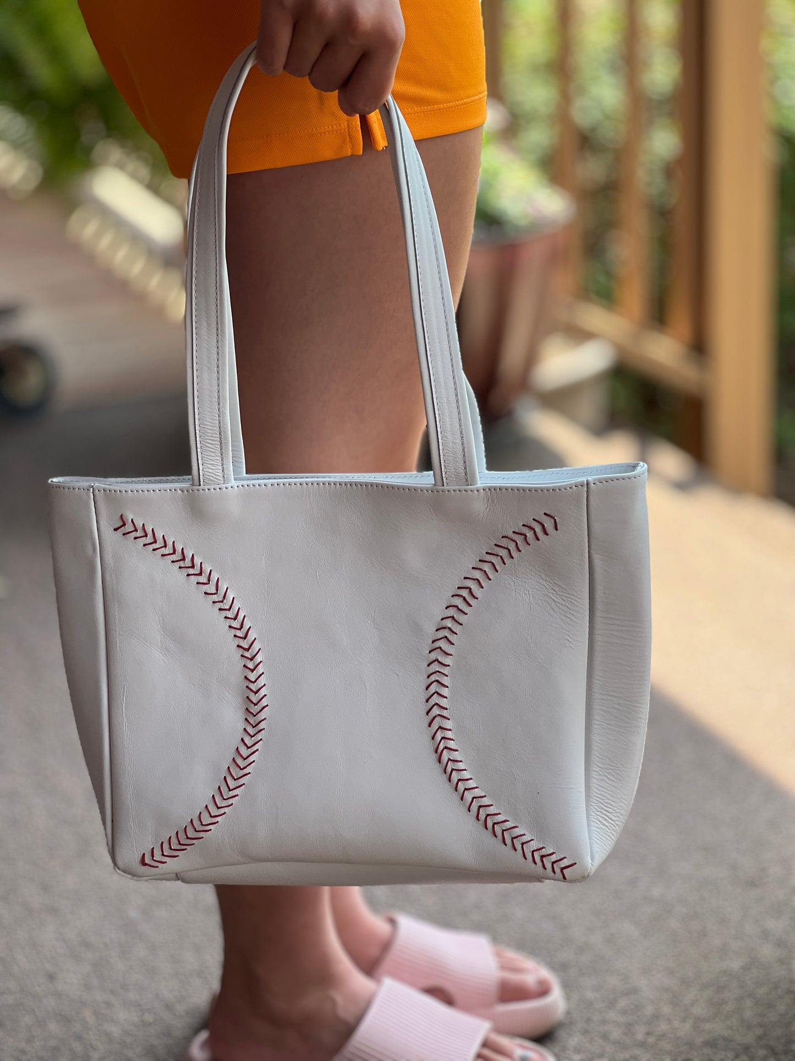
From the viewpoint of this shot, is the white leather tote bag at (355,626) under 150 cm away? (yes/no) Yes.
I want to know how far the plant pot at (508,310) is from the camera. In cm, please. Around 231.6 cm.
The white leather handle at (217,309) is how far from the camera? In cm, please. 92.6 cm.
